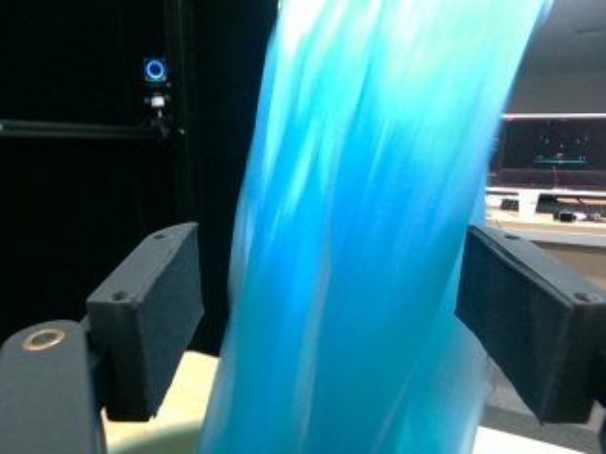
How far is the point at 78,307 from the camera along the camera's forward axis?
1.26m

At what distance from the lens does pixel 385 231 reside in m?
0.10

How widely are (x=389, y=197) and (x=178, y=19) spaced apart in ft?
5.17

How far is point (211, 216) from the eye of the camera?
5.138 feet

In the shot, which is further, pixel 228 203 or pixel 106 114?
pixel 228 203

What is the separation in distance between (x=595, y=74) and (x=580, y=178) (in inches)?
89.91

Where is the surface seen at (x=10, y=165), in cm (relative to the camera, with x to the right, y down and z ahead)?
(-75.3, -15.8, 104.0)

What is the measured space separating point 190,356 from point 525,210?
1.46 m

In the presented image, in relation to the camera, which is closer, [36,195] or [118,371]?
[118,371]

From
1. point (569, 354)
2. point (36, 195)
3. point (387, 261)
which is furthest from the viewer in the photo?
point (36, 195)

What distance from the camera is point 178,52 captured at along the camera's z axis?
1.44 meters

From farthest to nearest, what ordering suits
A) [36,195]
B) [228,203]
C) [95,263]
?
[228,203] → [95,263] → [36,195]

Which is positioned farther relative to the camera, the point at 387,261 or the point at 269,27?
the point at 269,27

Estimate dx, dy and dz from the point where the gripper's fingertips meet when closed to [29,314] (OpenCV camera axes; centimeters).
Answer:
(-76.5, 23.8, 100.7)

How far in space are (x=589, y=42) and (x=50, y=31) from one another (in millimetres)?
3926

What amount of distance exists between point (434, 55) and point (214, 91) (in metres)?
1.50

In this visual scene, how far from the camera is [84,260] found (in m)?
1.26

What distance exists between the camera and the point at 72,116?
1.19 metres

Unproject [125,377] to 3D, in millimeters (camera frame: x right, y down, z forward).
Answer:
(-32, 27, 74)

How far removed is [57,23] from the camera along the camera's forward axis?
1147mm

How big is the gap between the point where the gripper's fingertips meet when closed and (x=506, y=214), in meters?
1.76

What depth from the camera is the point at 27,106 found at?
3.536 feet

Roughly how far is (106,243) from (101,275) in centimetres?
10.6

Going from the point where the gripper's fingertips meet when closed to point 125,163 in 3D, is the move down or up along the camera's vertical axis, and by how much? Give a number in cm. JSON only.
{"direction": "up", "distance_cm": 21.8}

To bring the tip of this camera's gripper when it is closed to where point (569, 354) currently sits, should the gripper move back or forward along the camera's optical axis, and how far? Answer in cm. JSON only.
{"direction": "back", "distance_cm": 4.4}

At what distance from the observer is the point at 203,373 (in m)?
0.66

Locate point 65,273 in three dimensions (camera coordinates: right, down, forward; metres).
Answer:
(-0.708, 0.139, 1.208)
